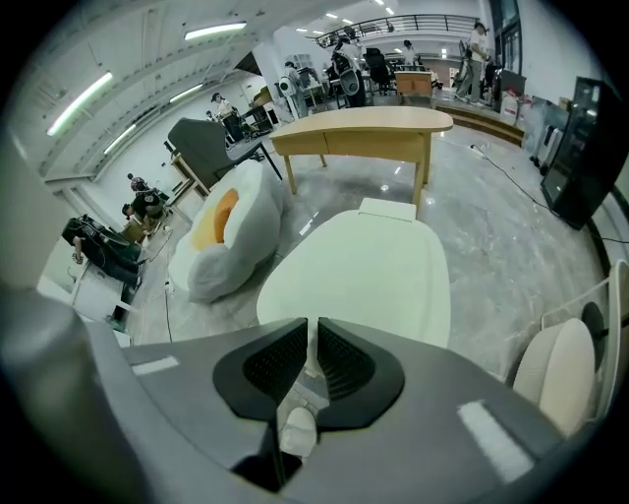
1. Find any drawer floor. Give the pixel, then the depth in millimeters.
No drawer floor in view, so I can't say.
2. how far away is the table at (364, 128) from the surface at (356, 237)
470 millimeters
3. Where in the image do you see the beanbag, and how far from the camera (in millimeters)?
(231, 231), 483 millimeters
